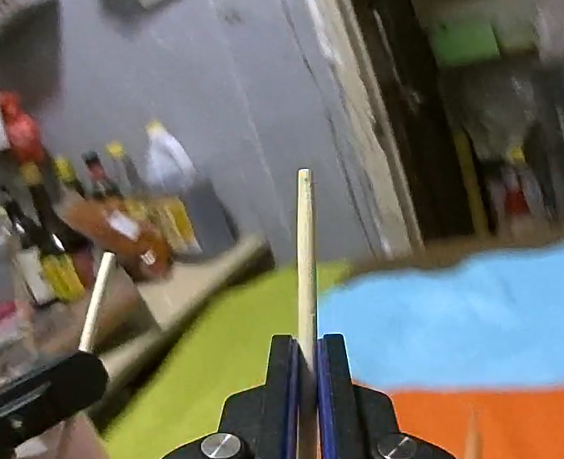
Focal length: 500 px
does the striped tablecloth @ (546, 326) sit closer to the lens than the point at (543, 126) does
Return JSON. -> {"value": true}
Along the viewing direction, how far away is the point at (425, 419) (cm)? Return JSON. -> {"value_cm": 30.6}
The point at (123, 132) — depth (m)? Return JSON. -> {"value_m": 0.935}
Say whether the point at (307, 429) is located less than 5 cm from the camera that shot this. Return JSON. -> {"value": false}
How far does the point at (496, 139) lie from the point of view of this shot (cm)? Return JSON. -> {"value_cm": 181.1}
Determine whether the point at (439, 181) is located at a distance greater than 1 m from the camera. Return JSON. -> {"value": true}
